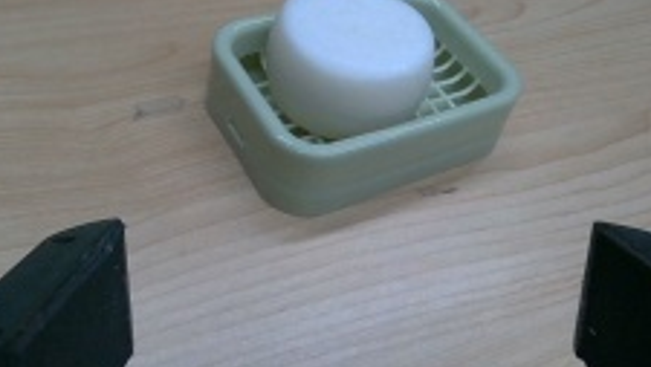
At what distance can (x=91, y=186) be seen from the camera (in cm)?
23.7

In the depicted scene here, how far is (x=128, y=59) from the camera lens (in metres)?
0.287

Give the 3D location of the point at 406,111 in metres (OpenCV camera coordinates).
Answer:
(0.031, -0.028, 0.247)

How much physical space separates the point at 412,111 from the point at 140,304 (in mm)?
127

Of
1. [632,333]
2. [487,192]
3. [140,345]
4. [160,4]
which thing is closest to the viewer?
[632,333]

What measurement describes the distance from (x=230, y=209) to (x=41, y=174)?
0.242 feet

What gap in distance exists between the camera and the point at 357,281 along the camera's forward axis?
234 millimetres

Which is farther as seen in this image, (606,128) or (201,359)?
(606,128)

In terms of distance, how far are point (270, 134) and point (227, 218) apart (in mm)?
38

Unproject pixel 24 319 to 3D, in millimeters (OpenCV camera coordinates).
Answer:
(-33, 15, 65)

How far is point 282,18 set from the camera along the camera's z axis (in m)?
0.244

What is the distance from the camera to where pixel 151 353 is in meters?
0.200

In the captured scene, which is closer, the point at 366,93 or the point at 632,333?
the point at 632,333

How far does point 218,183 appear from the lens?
0.251m

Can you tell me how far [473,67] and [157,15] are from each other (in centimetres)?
15.4

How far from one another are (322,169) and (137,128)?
85 mm

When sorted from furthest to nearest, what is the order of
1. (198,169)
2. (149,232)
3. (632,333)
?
(198,169)
(149,232)
(632,333)

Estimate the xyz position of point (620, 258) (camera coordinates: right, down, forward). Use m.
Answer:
(0.041, 0.011, 0.088)

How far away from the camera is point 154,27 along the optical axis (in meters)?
0.305

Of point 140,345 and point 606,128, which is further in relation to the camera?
point 606,128

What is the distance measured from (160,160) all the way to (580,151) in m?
0.196

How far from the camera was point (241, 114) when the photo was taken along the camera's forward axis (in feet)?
0.797

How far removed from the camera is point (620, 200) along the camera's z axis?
0.954 ft
